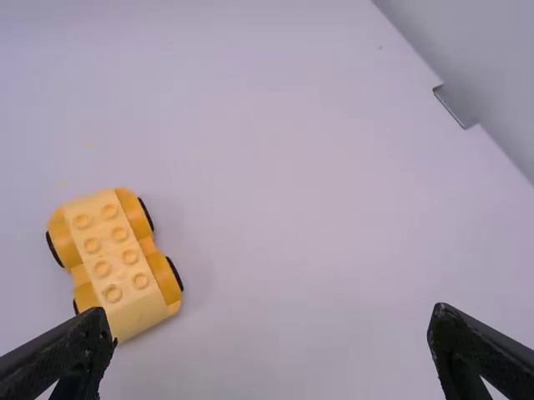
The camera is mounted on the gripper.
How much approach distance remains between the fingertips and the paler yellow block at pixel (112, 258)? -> about 8.4 cm
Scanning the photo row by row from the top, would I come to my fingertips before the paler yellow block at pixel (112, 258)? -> no
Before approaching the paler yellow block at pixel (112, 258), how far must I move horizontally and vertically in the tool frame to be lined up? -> 9.0 cm left; 3.7 cm down
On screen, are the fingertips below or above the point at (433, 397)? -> above
